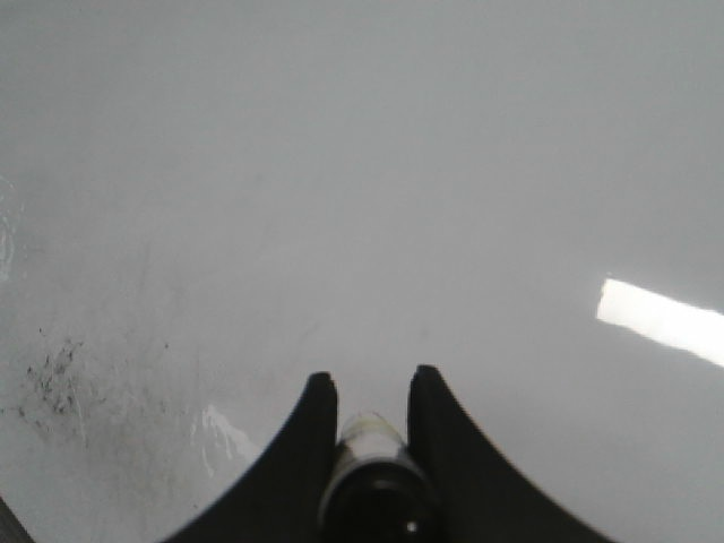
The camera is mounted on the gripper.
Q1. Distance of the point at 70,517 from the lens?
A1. roughly 29.8 cm

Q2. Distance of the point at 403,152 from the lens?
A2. roughly 33.8 cm

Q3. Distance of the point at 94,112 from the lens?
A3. roughly 46.6 cm

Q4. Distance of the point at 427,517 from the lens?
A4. roughly 6.6 cm

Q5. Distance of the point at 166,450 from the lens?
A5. roughly 29.8 cm

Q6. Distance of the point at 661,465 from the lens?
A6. roughly 21.9 cm

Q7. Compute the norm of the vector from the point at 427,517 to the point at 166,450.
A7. roughly 26.8 cm

